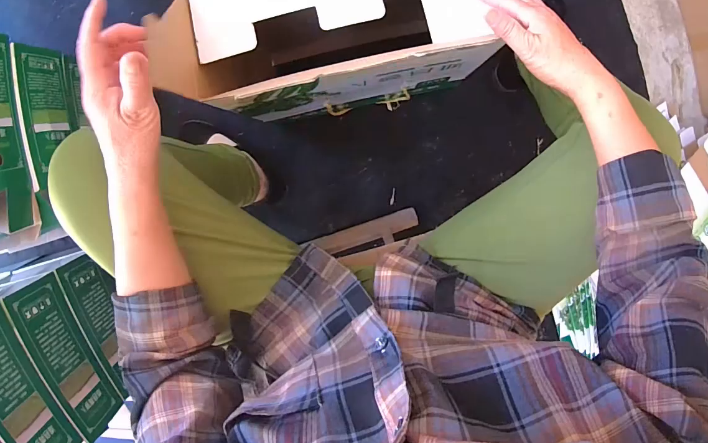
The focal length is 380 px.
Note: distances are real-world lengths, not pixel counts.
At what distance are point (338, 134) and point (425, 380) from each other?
0.541m

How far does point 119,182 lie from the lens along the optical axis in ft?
0.842

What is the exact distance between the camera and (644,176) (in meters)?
0.252

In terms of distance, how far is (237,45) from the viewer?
14.04 inches

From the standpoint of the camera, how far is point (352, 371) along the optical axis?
0.872 feet

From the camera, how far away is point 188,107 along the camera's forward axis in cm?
67.4

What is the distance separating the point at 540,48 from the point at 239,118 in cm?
56.8

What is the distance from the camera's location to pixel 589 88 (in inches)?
10.33

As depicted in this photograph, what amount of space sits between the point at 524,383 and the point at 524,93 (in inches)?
22.97

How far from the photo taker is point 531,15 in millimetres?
274

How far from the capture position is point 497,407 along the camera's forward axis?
21.9 centimetres

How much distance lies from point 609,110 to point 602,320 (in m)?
0.186

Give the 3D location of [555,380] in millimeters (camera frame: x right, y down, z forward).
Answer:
(138, 116, 224)

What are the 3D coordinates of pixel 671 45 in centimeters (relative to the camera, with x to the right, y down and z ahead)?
(81.0, -39.7, 63.2)

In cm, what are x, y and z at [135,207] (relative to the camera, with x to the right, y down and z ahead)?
(-17.2, -0.5, 26.7)

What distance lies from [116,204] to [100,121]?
70 millimetres

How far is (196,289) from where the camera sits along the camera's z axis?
343 mm

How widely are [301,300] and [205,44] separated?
0.975 ft
